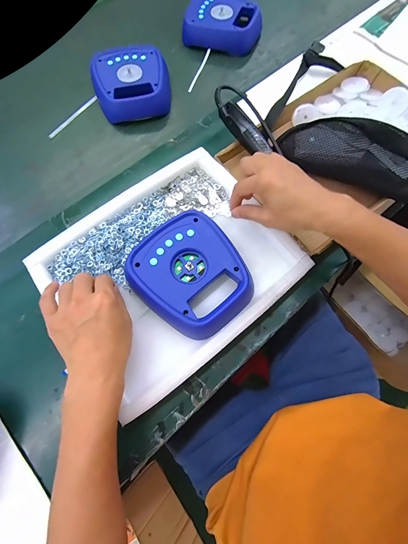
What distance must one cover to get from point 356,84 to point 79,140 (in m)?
0.592

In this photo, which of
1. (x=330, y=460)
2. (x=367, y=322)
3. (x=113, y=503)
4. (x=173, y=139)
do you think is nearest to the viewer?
(x=113, y=503)

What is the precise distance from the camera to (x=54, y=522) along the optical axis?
25.8cm

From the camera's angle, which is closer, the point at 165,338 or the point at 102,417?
the point at 102,417

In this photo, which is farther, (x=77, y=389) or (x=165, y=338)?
(x=165, y=338)

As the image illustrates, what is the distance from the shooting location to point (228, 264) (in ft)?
1.244

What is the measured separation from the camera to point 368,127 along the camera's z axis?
425 millimetres

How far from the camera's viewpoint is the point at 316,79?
574mm

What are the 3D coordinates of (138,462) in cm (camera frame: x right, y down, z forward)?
(-8.8, 25.4, 34.3)

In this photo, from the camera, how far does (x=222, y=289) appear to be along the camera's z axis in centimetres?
39.4

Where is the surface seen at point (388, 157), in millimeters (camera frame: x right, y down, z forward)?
(309, -191, 430)

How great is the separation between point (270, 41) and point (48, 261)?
2.360ft

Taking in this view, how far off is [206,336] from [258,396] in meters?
0.265

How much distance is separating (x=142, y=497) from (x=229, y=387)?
43.4 centimetres

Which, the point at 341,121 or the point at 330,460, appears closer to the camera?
the point at 330,460

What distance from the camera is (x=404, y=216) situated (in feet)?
1.465

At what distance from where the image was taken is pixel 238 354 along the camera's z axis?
0.395 metres

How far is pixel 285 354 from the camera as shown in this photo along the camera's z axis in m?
0.576

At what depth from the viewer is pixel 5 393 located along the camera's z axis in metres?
0.376

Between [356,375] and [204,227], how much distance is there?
0.426m

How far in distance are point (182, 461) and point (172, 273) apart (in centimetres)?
36.5

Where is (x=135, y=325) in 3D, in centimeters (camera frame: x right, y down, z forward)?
(-10.4, 8.2, 39.2)

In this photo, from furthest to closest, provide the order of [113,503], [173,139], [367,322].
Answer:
[367,322] → [173,139] → [113,503]
